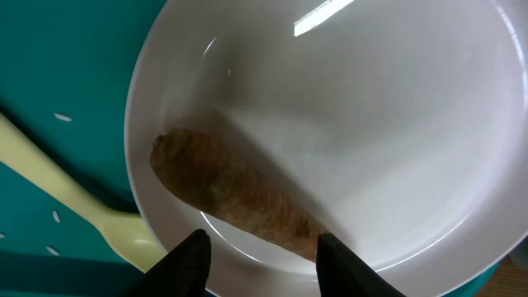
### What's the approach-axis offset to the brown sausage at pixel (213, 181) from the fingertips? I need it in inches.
0.5 in

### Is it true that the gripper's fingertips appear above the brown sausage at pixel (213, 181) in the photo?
no

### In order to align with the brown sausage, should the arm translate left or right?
left

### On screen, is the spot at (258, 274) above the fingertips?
no

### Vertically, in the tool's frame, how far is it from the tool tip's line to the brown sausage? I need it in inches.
0.7 in up

